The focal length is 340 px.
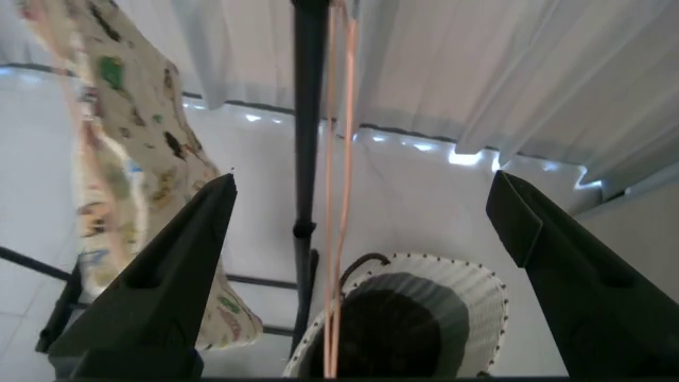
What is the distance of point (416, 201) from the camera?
51.66 inches

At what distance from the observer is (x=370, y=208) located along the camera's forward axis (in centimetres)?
127.6

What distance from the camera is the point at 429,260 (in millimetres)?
764

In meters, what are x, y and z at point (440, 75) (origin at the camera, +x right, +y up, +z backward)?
(0.354, 0.389, -1.155)

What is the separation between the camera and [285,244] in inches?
46.63

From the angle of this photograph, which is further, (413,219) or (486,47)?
(413,219)

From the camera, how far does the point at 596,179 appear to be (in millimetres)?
1438

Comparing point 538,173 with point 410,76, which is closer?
point 410,76

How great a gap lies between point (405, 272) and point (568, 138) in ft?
3.255

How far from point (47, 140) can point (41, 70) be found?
1.104 ft

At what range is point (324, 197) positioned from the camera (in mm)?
1273

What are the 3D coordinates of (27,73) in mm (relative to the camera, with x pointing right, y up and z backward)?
(-1246, 473, -1370)

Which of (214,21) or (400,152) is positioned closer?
(214,21)

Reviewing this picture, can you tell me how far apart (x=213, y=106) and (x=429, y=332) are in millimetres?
1139

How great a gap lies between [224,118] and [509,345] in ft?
4.361

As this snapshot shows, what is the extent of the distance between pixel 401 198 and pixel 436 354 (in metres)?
0.560

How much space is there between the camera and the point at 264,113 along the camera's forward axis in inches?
55.16

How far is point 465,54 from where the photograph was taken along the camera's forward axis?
106.5cm

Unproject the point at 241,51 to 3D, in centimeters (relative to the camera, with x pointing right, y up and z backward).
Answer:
(-33.7, 49.8, -122.0)

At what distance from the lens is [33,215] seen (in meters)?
1.146

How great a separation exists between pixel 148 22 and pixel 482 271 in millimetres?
1277
